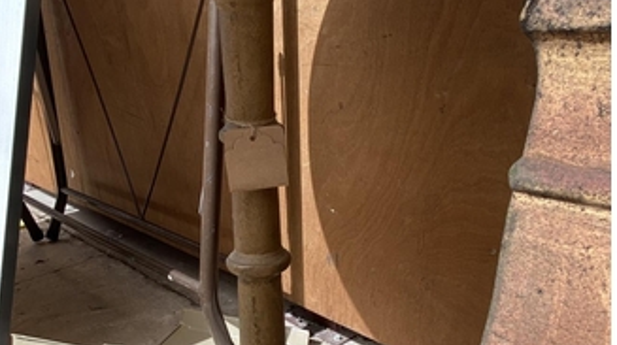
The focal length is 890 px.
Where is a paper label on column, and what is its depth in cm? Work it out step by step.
Position in the image: (255, 157)
Endpoints: (238, 129), (272, 187)
Size in pixels = sqrt((272 - 238)**2 + (187 - 129)**2) = 67 px
Real size ~ 7.6 cm
Distance = focal length * real size / size in pixels = 890 * 7.6 / 67 = 101.0 cm
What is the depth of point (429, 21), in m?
1.301
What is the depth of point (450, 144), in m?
1.334
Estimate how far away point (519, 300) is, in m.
0.836
